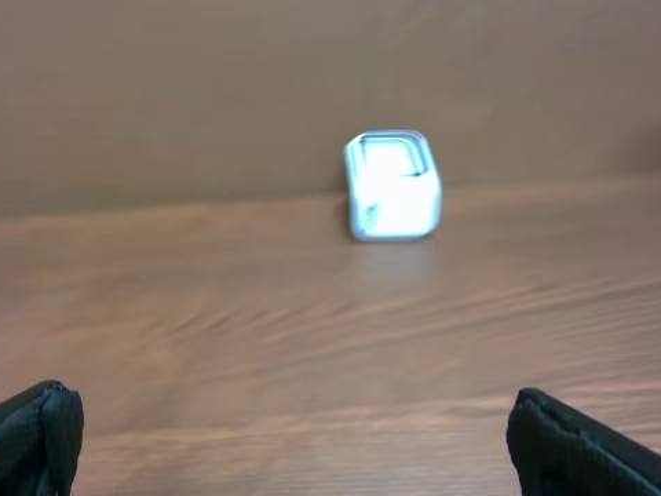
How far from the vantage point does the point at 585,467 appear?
7.6cm

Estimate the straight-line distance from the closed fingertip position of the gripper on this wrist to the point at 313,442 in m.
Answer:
0.209

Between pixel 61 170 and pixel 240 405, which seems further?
pixel 61 170

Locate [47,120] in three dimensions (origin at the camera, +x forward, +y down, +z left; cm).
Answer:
(54.5, -16.5, 36.6)

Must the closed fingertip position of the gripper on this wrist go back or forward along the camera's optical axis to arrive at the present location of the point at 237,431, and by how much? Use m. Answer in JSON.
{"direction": "forward", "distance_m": 0.193}

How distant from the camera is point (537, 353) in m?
0.360

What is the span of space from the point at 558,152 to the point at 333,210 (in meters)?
0.343

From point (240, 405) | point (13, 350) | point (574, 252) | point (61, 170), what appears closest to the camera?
point (240, 405)

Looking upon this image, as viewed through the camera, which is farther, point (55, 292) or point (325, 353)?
point (55, 292)

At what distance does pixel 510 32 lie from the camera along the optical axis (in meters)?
0.579

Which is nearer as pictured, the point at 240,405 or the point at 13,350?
the point at 240,405

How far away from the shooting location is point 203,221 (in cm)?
56.1

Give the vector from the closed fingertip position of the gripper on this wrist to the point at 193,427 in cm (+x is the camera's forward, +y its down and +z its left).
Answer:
(19.4, 8.5, 8.1)

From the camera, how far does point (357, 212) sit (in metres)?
0.501

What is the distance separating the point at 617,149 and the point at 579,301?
381mm

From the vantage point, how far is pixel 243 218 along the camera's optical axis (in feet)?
1.853

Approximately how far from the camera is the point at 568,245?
0.506 metres

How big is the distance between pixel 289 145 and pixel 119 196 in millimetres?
249

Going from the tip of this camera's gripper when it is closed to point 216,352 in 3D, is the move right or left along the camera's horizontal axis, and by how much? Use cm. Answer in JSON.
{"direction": "left", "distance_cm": 8.2}

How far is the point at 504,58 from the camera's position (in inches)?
23.39

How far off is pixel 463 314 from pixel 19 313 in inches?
15.88

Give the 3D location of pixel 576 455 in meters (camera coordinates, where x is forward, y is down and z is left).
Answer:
(0.078, 0.035, -0.041)

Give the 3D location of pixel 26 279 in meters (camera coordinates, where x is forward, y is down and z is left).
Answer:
(0.439, 0.033, 0.317)

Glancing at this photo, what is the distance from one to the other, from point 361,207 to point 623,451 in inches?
17.03

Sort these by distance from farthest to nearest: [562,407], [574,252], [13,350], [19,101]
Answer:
1. [19,101]
2. [574,252]
3. [13,350]
4. [562,407]

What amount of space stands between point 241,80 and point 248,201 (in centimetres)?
15.8

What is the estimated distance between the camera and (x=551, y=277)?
0.451 meters
